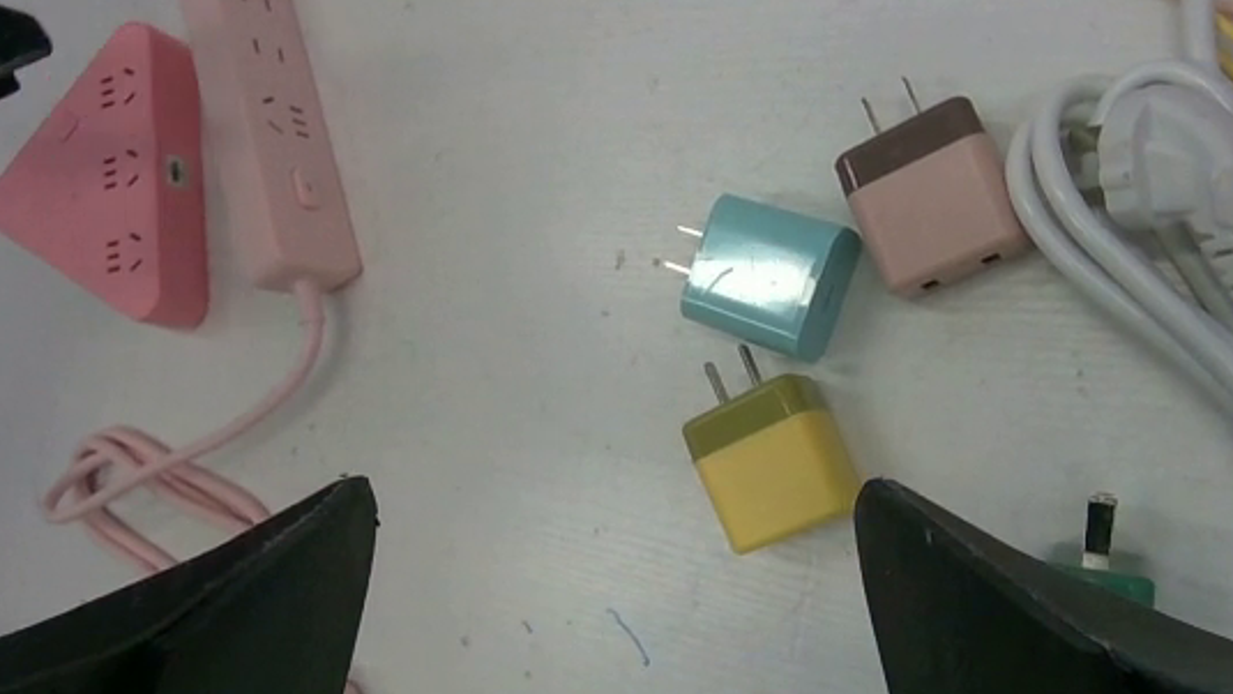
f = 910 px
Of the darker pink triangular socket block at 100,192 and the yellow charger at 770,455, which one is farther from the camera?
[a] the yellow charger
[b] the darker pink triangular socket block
[b]
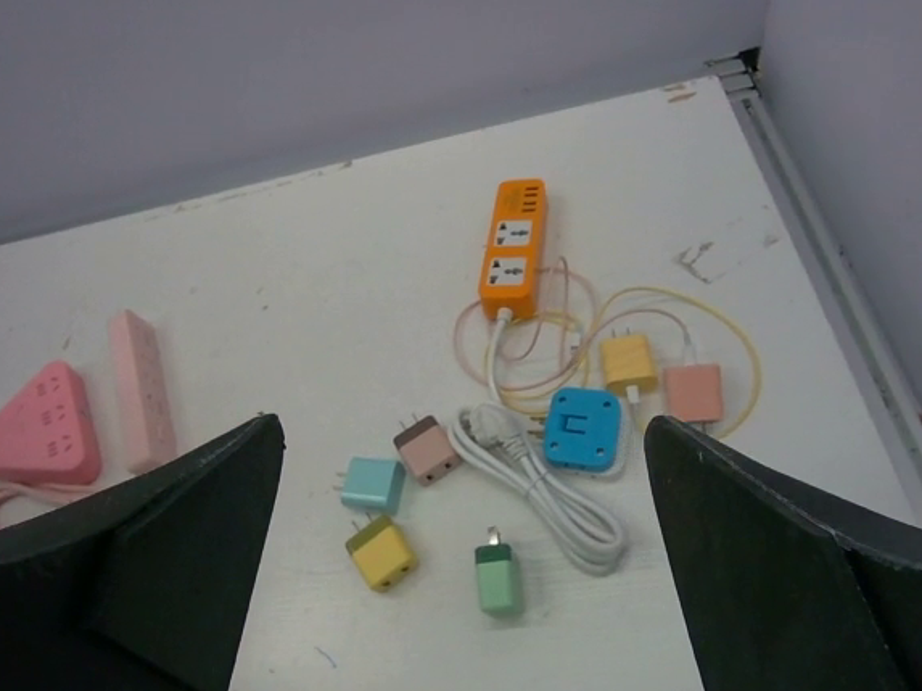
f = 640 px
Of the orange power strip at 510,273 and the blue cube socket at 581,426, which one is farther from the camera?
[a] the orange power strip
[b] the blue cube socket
[a]
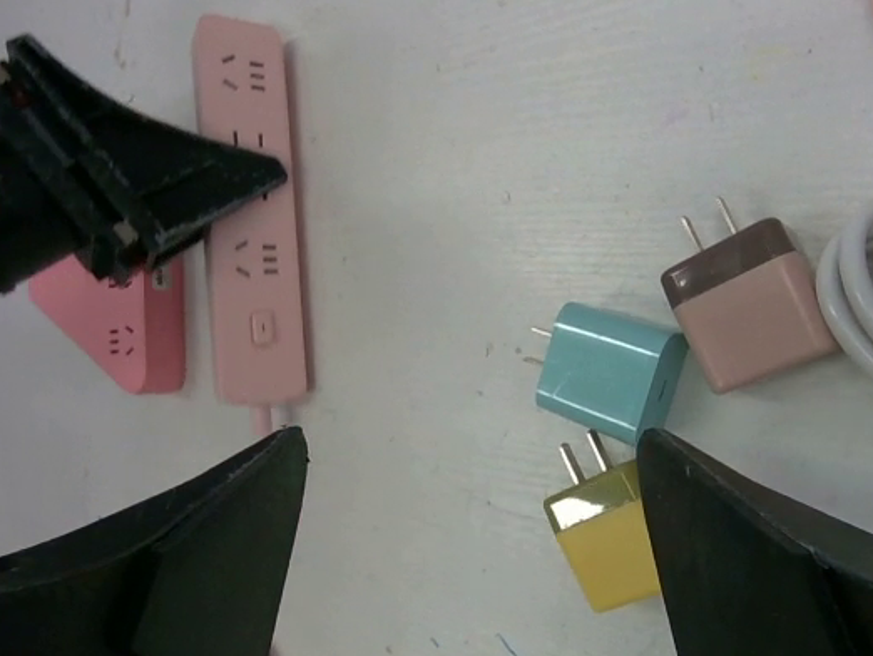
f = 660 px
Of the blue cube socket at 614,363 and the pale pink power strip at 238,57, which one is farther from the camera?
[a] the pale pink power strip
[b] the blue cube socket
[a]
